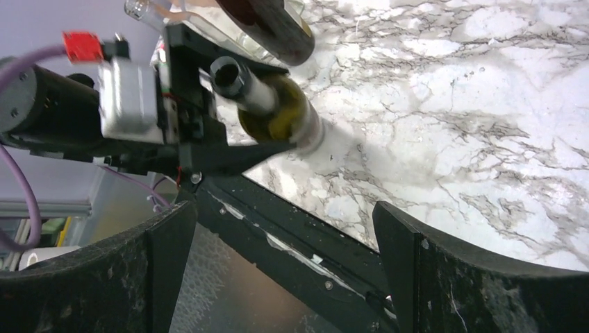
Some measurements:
With one ping from a sonar on the camera, would it pick up the echo off the bottle @ x=278, y=117 before the one off the label @ x=301, y=21?
Answer:
Yes.
If someone viewed this photo upside down, would the bottle @ x=278, y=117 look higher than the label @ x=301, y=21 to them?
Answer:
Yes.
